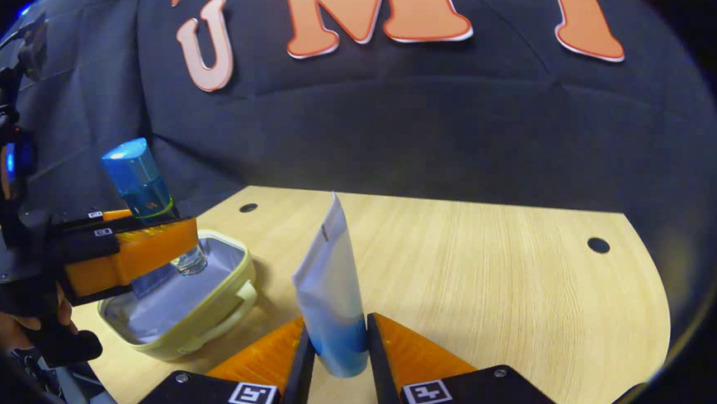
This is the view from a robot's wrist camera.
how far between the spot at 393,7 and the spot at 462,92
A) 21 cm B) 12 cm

A)

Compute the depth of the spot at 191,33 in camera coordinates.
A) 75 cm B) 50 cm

B)

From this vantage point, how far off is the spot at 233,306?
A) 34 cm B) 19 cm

A)

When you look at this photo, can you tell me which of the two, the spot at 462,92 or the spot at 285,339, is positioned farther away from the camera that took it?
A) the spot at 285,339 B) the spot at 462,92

B)

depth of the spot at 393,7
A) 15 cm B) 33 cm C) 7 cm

B)

